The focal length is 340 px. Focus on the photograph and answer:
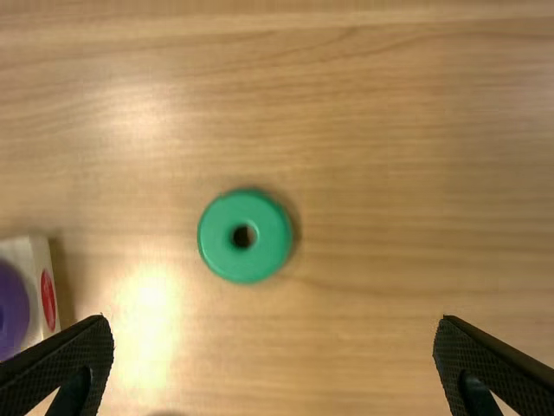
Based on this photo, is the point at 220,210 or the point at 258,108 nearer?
the point at 220,210

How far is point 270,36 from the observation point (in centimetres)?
22.1

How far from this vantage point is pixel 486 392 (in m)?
0.078

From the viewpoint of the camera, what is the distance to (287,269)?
0.216 meters

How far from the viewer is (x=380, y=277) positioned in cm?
21.3

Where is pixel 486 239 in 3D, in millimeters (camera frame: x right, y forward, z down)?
(136, 210, 19)

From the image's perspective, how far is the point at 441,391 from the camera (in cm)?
20.8

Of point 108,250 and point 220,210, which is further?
point 108,250

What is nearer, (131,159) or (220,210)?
(220,210)

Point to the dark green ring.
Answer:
[244, 237]

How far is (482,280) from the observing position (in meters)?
0.209

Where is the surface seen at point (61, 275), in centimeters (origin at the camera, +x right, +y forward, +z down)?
(-14.2, 22.5, 4.4)

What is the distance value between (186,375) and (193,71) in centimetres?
20.1

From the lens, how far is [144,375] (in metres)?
0.219

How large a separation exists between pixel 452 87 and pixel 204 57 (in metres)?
0.162

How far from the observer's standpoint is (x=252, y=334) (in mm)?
216

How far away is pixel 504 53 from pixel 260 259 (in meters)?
0.202

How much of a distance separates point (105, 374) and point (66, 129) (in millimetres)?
193
